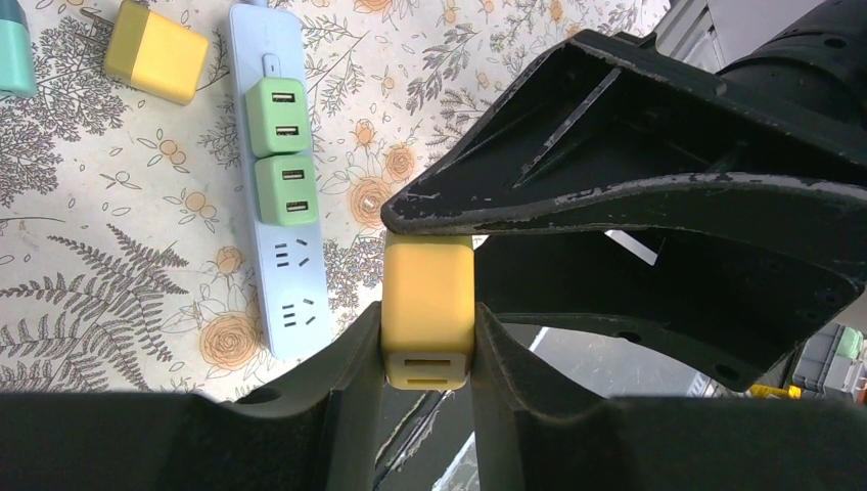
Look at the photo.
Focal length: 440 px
Would turning the camera left reduce the error in centring the pale blue power strip at 263,28?
Answer: yes
Would the pale blue power strip at 263,28 need a longer hook than the yellow plug at 428,275 to pull it in to the camera?
Answer: yes
A bar sliding in from the right side of the image would reach which one last, the yellow plug at 428,275 or the pale blue power strip at 263,28?
Answer: the pale blue power strip
